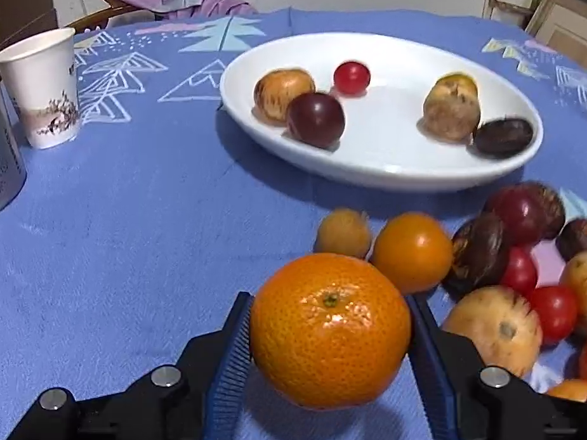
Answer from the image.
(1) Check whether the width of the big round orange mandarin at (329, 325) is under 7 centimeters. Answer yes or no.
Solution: yes
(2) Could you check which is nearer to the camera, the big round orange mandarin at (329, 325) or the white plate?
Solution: the big round orange mandarin
